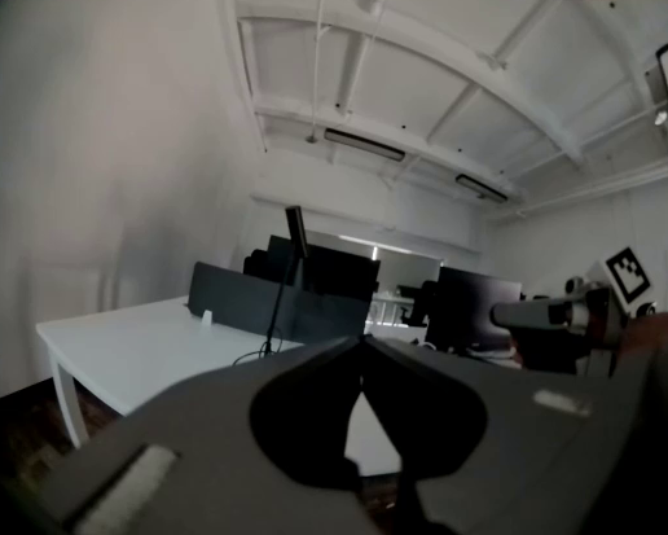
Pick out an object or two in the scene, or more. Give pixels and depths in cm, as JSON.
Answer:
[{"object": "table lamp", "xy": [297, 231], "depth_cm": 55.8}]

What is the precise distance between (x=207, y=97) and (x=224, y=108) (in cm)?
38.1

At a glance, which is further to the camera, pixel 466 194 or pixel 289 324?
pixel 466 194

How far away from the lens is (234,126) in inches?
84.34

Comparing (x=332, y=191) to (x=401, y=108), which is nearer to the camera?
(x=401, y=108)

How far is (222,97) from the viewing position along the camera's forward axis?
1628 mm

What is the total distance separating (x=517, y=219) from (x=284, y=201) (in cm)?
506.4

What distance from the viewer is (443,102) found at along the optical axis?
185.5cm

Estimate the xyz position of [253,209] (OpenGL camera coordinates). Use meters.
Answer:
(-1.575, 1.091, -3.567)

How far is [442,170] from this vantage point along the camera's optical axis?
10.585ft

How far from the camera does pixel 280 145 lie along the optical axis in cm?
352.2

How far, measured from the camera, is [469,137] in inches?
89.44

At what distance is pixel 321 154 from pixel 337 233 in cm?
168.6

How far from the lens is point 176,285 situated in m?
1.854

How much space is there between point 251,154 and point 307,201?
4.360ft

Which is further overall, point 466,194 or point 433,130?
point 466,194

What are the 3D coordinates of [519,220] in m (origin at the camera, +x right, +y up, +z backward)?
(4.101, 0.945, -3.142)

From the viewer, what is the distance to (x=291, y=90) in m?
2.189
